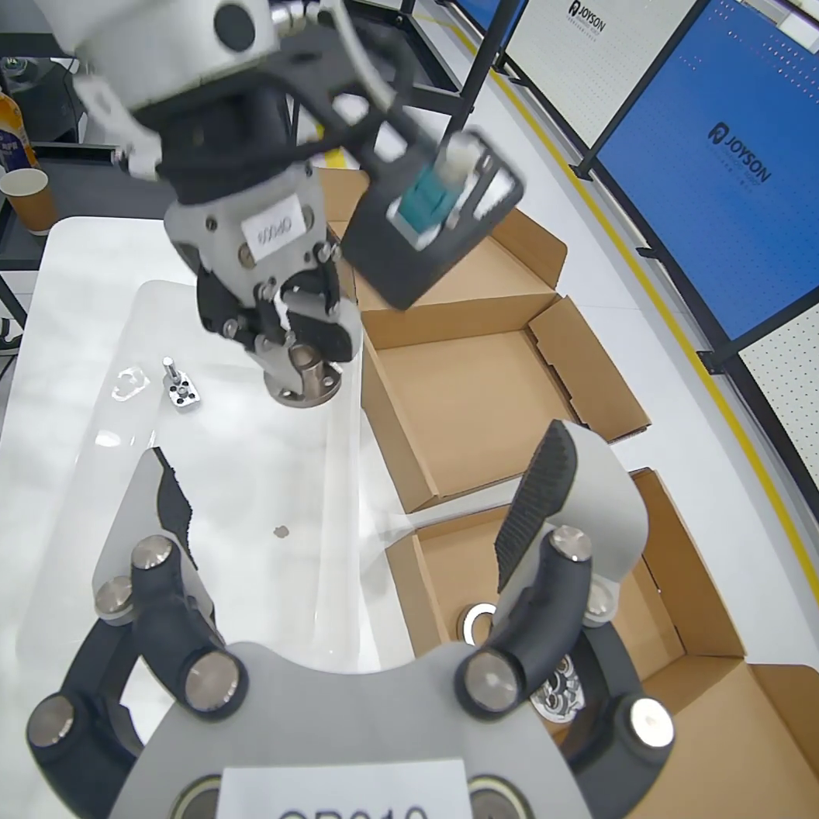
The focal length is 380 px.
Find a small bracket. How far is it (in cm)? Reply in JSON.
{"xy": [181, 392], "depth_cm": 36.3}
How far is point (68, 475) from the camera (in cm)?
31.0
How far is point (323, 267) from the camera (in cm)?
22.0
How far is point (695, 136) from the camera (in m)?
1.37
